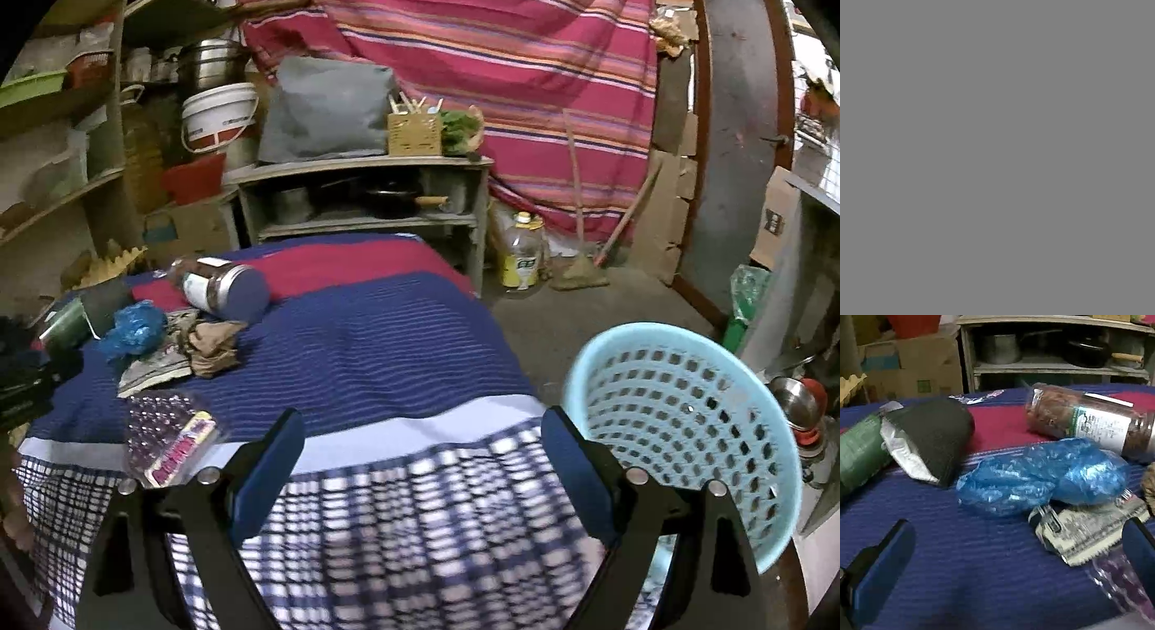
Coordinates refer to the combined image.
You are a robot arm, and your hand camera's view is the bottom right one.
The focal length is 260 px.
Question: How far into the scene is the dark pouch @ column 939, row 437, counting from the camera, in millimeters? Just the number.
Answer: 220

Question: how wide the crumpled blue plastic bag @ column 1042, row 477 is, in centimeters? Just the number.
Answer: 4.6

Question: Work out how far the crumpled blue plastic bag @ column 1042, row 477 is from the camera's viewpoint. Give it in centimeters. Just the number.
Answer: 18.2

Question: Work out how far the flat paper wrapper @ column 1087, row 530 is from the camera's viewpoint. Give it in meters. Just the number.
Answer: 0.174

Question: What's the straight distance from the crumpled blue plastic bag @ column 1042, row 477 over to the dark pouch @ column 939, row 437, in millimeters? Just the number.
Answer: 100

